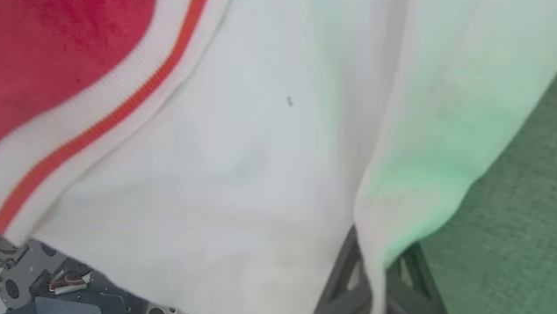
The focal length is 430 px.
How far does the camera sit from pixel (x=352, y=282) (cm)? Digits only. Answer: 7.6
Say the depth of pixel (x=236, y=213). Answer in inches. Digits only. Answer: 4.0
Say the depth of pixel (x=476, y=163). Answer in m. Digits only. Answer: 0.074
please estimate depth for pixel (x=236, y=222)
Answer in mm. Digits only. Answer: 104
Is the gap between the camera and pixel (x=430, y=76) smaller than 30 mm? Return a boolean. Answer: false
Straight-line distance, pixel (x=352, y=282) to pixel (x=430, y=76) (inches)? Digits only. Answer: 1.5
